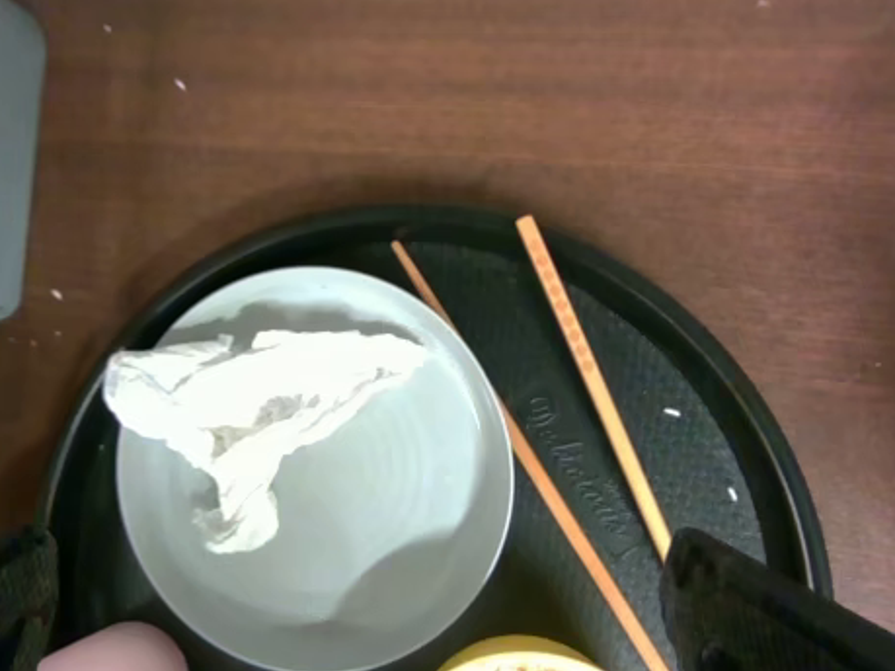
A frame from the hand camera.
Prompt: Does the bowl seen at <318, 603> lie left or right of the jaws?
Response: The side of the gripper that the bowl seen at <318, 603> is on is the left.

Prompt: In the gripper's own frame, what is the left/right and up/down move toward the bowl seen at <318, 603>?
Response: The sideways and vertical offset from the gripper's axis to the bowl seen at <318, 603> is 0.7 inches left and 6.9 inches down.

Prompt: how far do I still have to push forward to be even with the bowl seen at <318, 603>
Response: Only counting the approach direction, the bowl seen at <318, 603> is forward of the fingertip plane by 5.9 inches.

